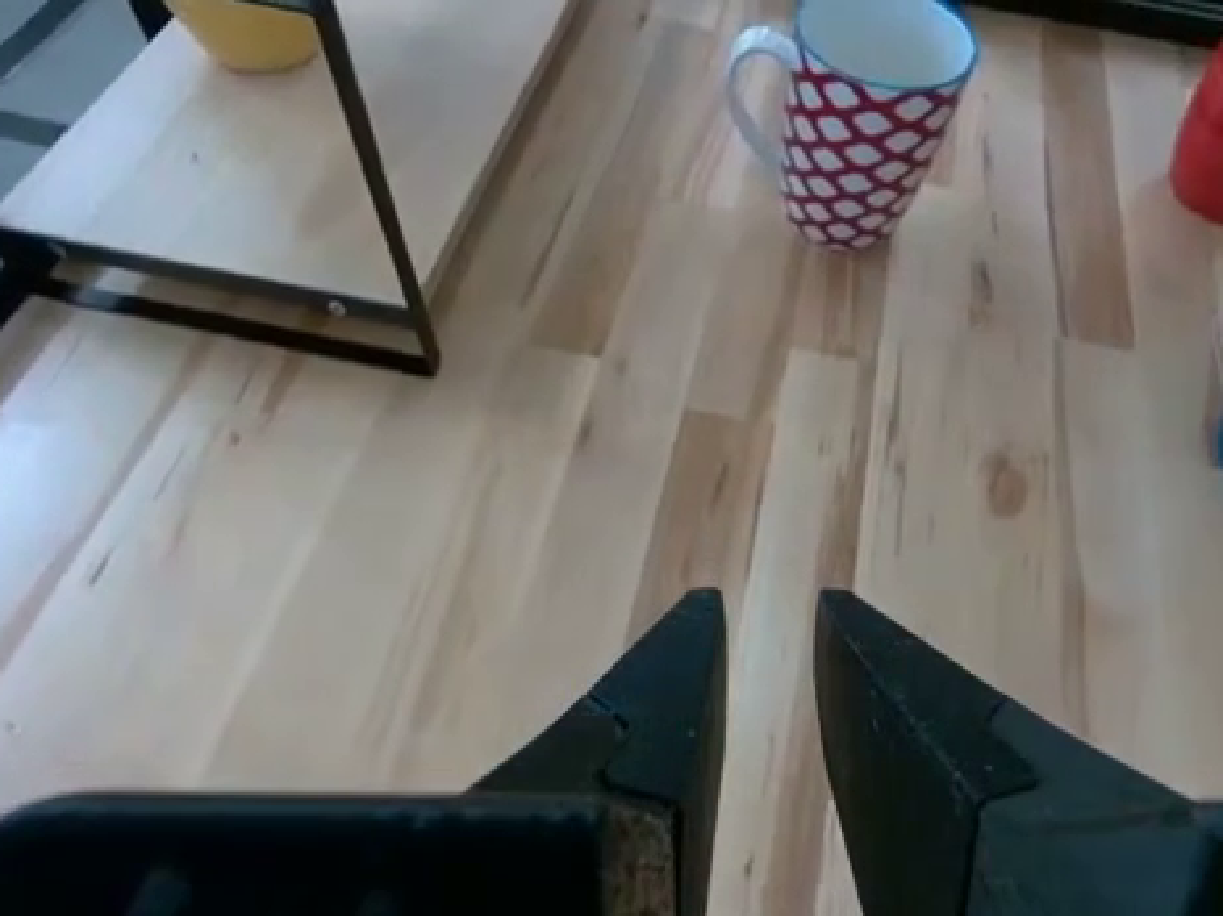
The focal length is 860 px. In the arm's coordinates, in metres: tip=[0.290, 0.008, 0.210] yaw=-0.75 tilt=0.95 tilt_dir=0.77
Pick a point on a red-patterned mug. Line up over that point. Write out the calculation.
Red-patterned mug: at (874, 53)
Going straight down, the gripper lands at: (694, 897)
Gap right in the picture: about 0.081 m
Gap up in the picture: about 0.357 m
Picture right, in the arm's axes = (cos(yaw), sin(yaw)) = (cos(-0.75), sin(-0.75)) = (0.732, -0.682)
Picture up, in the arm's axes = (-sin(yaw), cos(yaw)) = (0.682, 0.732)
Move = gap right * picture right + gap up * picture up = 0.081 * (0.732, -0.682) + 0.357 * (0.682, 0.732) = (0.303, 0.206) m
New position = tip + move = (0.290, 0.008) + (0.303, 0.206) = (0.593, 0.214) m
Length of the move = sqrt(0.303^2 + 0.206^2) = 0.366 m
Lined up to begin with (within 0.02 m)? 0.366 >= 0.02, so no
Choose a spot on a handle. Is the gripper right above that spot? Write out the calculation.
Handle: at (764, 40)
Going straight down, the gripper lands at: (694, 897)
Gap right in the picture: about 0.025 m
Gap up in the picture: about 0.349 m
Picture right, in the arm's axes = (cos(yaw), sin(yaw)) = (cos(-0.75), sin(-0.75)) = (0.732, -0.682)
Picture up, in the arm's axes = (-sin(yaw), cos(yaw)) = (0.682, 0.732)
Move = gap right * picture right + gap up * picture up = 0.025 * (0.732, -0.682) + 0.349 * (0.682, 0.732) = (0.256, 0.238) m
New position = tip + move = (0.290, 0.008) + (0.256, 0.238) = (0.546, 0.246) m
Length of the move = sqrt(0.256^2 + 0.238^2) = 0.350 m
Lined up (within 0.02 m)? 0.350 >= 0.02, so no
